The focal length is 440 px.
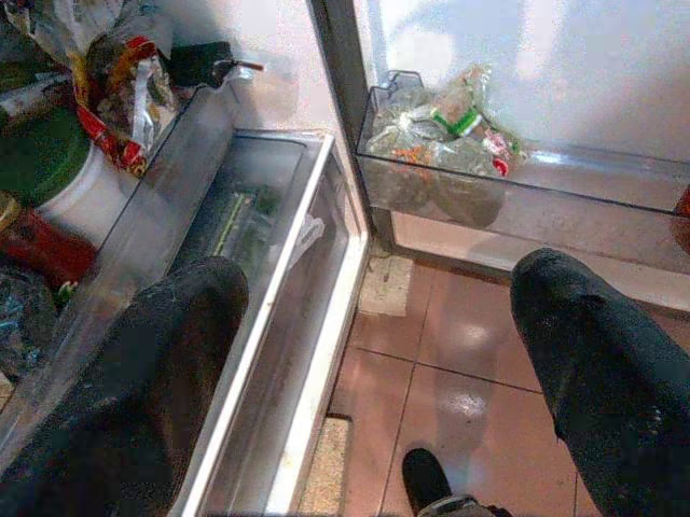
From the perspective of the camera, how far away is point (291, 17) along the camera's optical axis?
42.4cm

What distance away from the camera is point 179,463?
7.0 cm

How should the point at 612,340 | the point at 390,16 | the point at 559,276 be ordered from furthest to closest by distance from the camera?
the point at 390,16 > the point at 559,276 > the point at 612,340

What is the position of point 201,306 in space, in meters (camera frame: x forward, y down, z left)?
(0.075, 0.009, 0.026)

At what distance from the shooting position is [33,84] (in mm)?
377

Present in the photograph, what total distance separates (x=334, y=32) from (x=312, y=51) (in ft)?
0.13

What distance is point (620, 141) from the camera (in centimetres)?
41.8

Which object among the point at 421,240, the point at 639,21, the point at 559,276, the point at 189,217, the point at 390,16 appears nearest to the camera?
the point at 559,276

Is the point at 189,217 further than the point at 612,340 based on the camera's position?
Yes

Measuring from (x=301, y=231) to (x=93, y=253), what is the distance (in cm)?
21.8

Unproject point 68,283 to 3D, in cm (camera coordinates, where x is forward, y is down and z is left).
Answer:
(38.8, 2.5, 25.6)

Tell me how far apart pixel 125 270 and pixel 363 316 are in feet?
1.65

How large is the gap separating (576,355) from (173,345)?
66 millimetres

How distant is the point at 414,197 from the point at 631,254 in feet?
0.68

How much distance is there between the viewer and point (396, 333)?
83.7 centimetres

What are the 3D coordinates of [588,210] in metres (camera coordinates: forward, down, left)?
(0.357, -0.038, -0.195)

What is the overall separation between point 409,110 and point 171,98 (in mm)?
244

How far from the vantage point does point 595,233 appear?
38.6cm

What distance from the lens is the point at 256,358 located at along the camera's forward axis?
1.549ft

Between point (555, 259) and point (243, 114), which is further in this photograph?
point (243, 114)

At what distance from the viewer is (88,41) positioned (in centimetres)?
38.7

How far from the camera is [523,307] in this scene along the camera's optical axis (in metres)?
0.10

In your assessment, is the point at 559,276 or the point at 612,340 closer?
the point at 612,340
